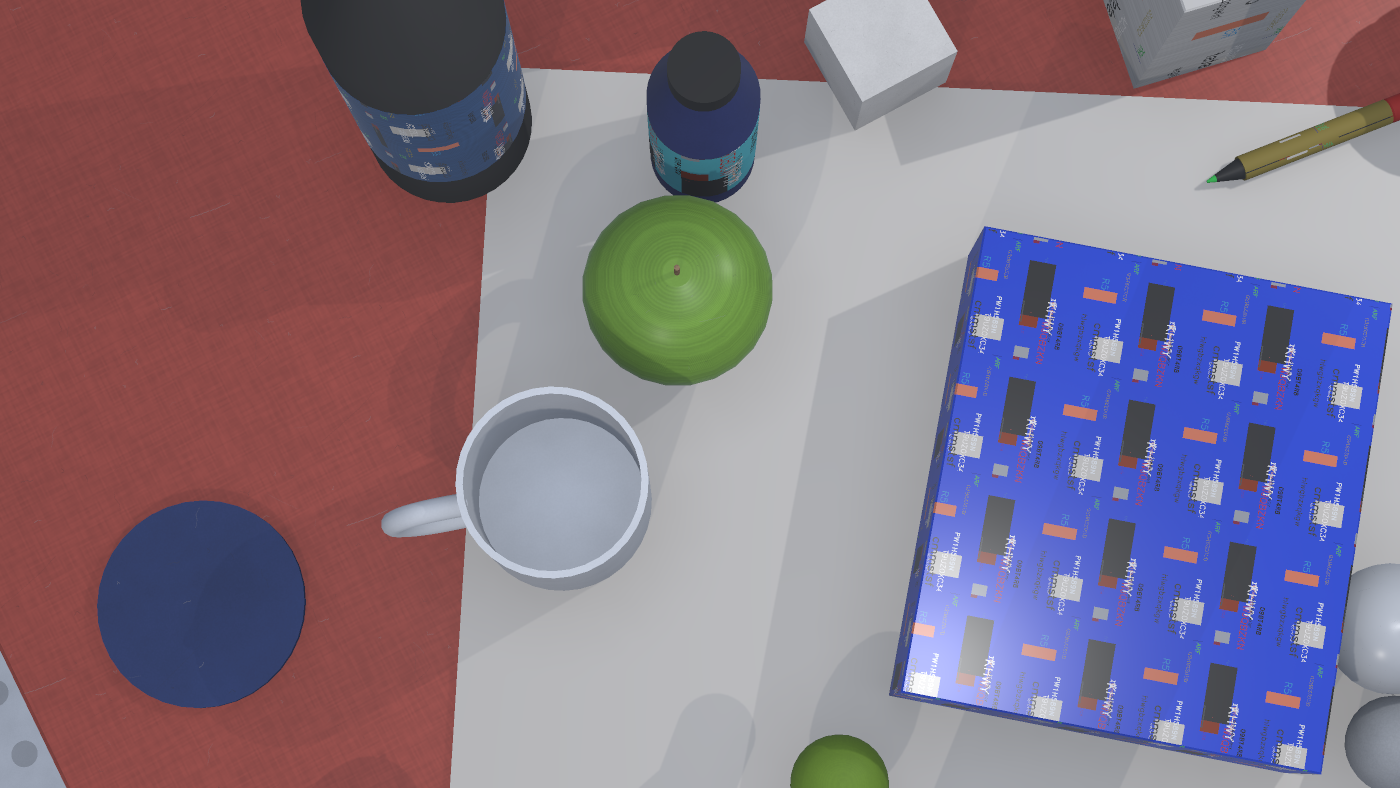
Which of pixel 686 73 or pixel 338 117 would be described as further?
pixel 338 117

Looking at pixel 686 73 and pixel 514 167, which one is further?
pixel 514 167

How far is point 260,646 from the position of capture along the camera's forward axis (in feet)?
3.394

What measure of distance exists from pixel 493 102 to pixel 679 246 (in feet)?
0.329

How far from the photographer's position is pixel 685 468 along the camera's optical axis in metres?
1.048

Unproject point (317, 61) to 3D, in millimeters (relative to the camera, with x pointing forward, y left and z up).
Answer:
(1080, 178, 155)

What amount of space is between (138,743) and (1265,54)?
0.604 meters

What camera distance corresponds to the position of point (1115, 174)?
1.070 metres

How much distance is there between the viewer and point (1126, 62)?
1077 mm

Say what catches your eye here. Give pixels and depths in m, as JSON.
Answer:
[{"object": "marker", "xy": [1311, 140], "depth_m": 1.060}, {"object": "coaster", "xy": [201, 604], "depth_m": 1.037}]

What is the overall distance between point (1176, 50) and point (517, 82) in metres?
0.293

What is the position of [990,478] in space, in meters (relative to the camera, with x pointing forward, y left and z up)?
(0.986, -0.124, -0.036)

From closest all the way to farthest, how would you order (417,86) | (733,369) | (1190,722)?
1. (417,86)
2. (1190,722)
3. (733,369)

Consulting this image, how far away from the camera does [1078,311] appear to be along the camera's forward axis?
0.997 meters

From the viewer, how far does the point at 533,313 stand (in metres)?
1.059

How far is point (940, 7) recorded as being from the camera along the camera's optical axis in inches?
42.69

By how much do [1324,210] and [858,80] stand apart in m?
0.228

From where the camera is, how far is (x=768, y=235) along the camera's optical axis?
106.5cm
